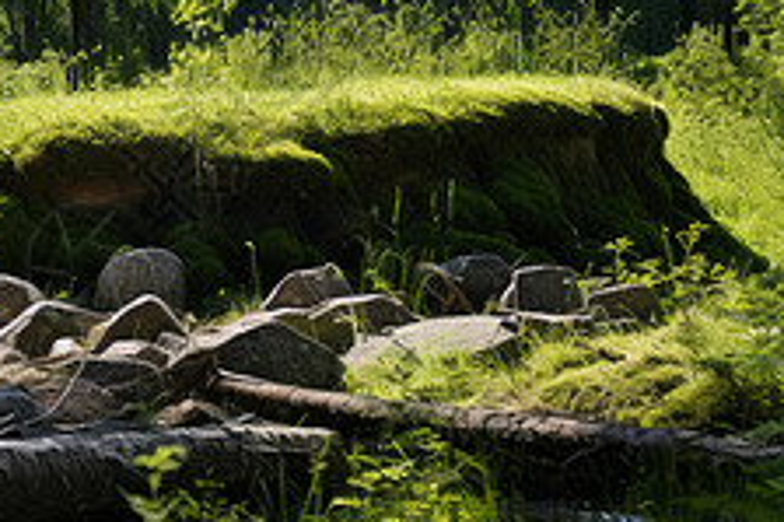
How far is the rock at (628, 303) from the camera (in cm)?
650.0
